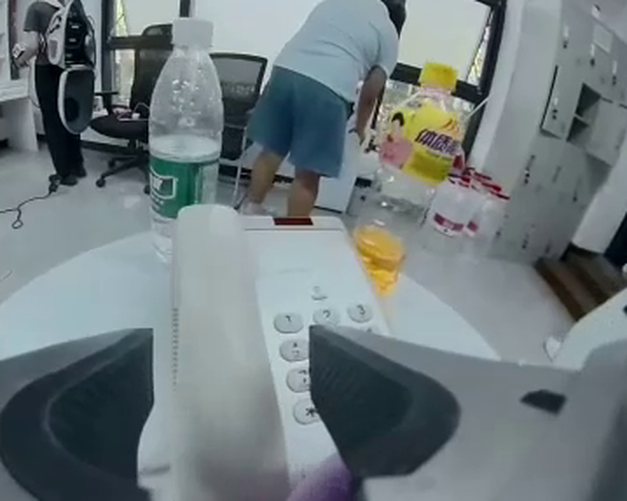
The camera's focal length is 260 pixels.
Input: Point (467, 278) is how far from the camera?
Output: 1.760 meters
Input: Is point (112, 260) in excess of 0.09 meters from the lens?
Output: yes
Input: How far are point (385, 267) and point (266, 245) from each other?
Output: 0.140 meters
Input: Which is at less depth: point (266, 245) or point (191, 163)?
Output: point (191, 163)
